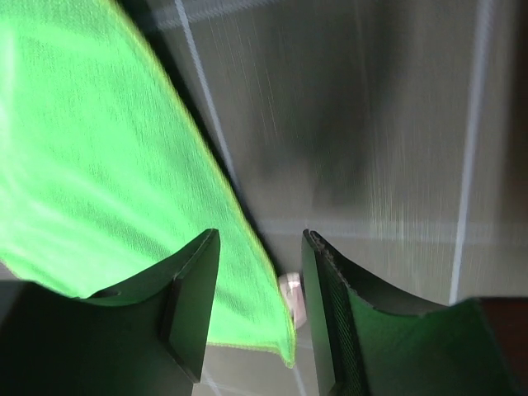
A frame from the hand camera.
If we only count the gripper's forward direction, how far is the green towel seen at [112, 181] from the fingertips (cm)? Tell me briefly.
Still 5.2 centimetres.
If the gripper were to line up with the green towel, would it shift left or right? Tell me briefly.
Confirmed: left.
